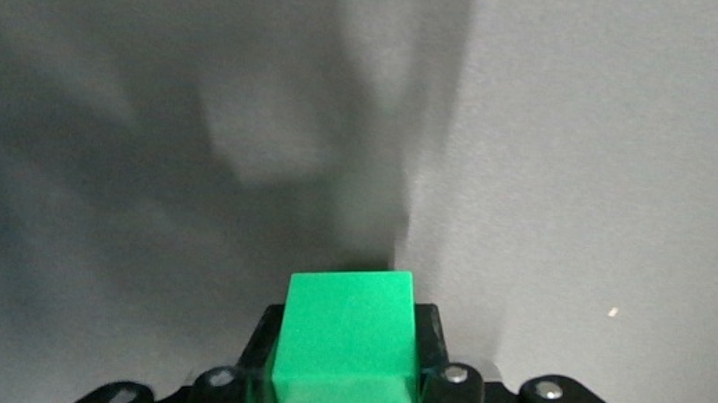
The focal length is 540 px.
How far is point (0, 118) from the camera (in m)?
0.14
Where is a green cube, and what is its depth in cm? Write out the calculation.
Pixel: (347, 351)
Endpoints: (272, 364), (417, 364)
Size in pixels = 417 - 272 = 145 px
True size ≈ 3.4 cm
Distance = focal length * true size / size in pixels = 540 * 3.4 / 145 = 12.7 cm
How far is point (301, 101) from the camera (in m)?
0.15
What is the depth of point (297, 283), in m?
0.15
